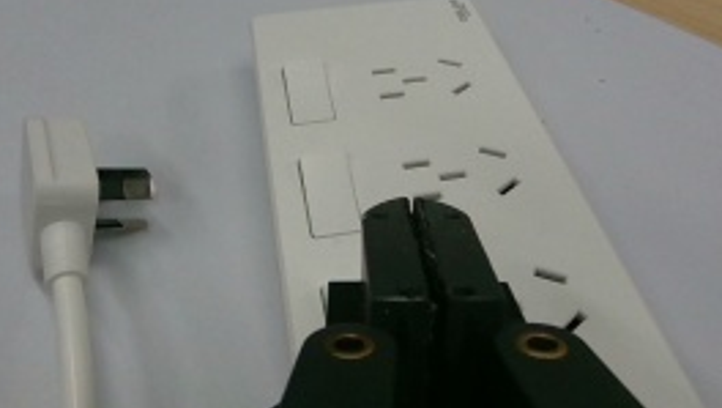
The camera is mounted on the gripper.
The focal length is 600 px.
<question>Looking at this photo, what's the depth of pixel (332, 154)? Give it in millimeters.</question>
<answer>173</answer>
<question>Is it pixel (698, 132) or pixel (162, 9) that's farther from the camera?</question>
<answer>pixel (162, 9)</answer>
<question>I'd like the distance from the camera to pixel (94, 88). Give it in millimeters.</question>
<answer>235</answer>
